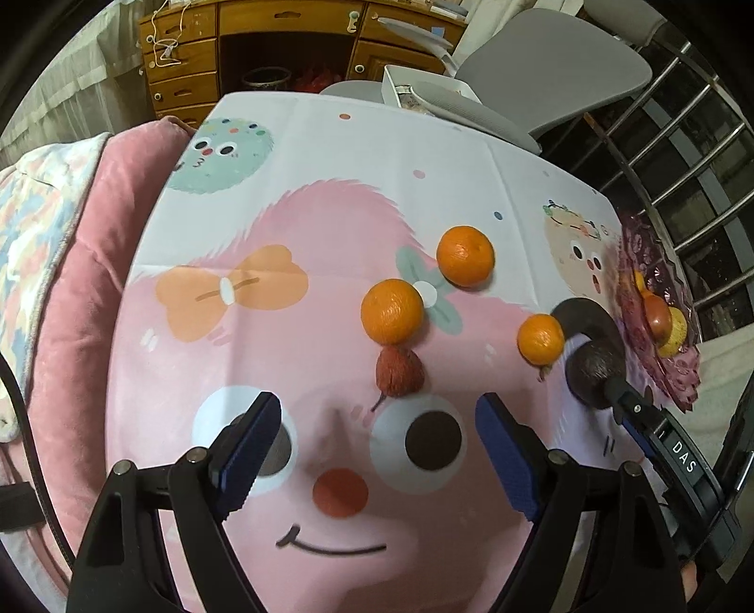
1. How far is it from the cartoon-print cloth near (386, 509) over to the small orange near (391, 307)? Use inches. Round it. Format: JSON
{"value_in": 5}
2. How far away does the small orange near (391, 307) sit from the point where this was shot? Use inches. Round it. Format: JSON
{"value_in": 6}
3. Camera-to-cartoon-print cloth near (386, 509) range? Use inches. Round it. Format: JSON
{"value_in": 6}
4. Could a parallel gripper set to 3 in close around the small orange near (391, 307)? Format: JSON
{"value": true}
